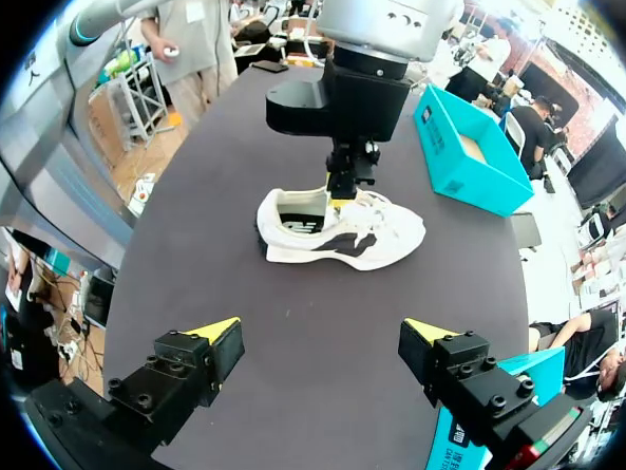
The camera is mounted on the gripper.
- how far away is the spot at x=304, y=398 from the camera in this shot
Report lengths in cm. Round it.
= 27
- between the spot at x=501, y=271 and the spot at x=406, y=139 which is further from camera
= spot at x=406, y=139
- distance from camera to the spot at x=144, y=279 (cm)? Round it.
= 32
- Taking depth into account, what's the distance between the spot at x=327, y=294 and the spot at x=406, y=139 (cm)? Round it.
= 49
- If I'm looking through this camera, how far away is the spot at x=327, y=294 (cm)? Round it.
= 35
